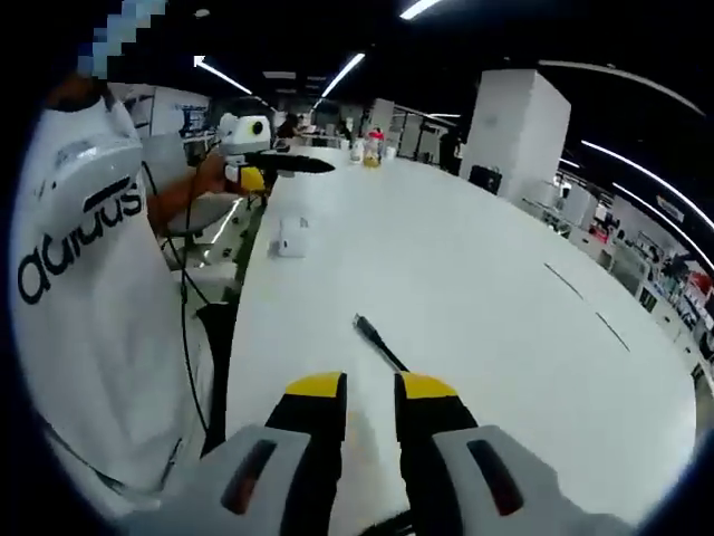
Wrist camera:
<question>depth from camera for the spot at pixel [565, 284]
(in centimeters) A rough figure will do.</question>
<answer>38 cm.</answer>
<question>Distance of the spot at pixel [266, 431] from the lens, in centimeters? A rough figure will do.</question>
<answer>6 cm.</answer>
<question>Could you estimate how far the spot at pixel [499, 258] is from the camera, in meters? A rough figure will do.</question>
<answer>0.40 m.</answer>
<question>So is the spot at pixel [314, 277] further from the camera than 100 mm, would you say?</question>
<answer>Yes.</answer>
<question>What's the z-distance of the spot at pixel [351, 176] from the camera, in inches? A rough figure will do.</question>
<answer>30 in.</answer>
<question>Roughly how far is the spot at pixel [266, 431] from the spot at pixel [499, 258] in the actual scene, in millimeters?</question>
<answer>450 mm.</answer>
